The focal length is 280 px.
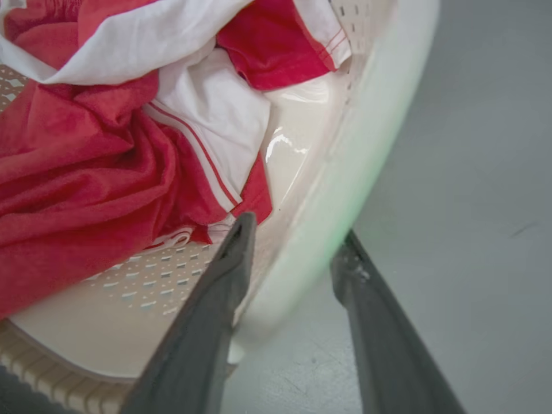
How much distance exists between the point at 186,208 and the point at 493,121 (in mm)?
243

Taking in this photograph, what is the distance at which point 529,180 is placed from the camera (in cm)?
20.3

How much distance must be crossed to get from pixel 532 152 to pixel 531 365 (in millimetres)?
162

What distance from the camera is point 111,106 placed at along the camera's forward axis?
18.8 centimetres

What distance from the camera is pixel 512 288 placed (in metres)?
0.21

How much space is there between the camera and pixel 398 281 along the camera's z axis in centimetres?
22.2

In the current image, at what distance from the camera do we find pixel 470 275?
21.3cm

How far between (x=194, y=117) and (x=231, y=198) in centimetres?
6.5

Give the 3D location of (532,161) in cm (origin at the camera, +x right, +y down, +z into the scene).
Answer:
(19.4, -3.4, 20.3)

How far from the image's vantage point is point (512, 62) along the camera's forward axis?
0.668ft

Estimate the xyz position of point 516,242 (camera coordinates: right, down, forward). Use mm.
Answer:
(183, 28, 206)

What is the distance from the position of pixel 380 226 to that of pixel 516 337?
5.18 inches

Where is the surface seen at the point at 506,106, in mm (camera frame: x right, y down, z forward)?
(176, -77, 205)

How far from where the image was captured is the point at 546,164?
0.658 feet

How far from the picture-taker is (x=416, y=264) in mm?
221

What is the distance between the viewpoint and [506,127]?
0.675ft

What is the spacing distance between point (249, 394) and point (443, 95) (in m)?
0.29
